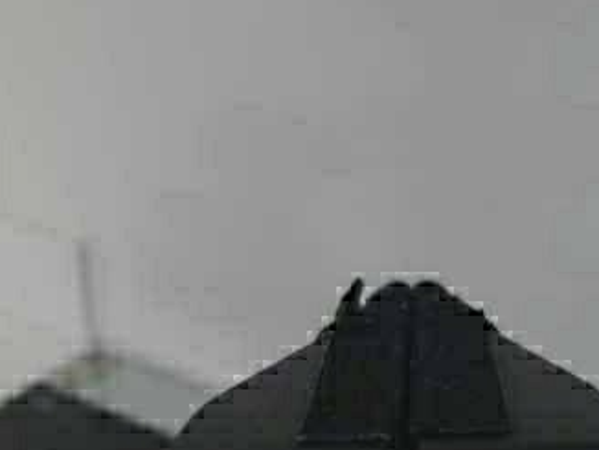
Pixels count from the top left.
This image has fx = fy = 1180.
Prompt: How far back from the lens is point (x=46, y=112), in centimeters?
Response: 98.0 centimeters

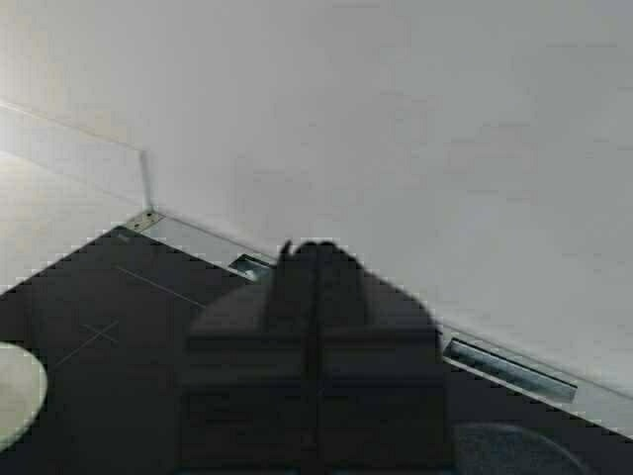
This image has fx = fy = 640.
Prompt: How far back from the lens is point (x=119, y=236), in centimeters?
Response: 96.6 centimeters

